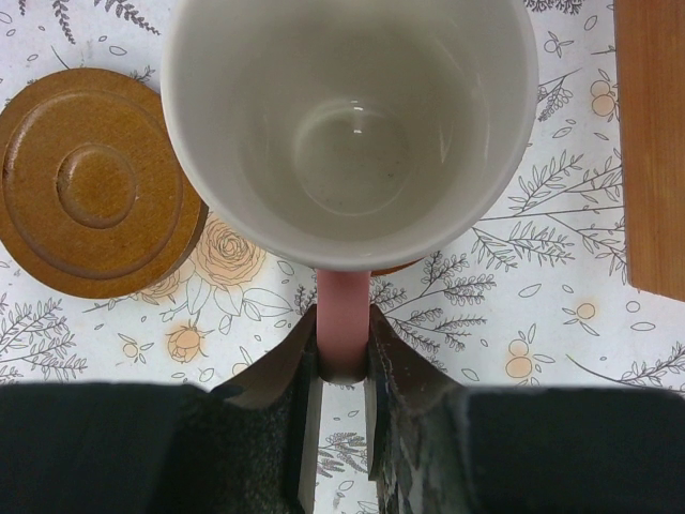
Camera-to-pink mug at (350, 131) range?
15.8 cm
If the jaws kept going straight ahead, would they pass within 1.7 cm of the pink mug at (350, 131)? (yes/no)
no
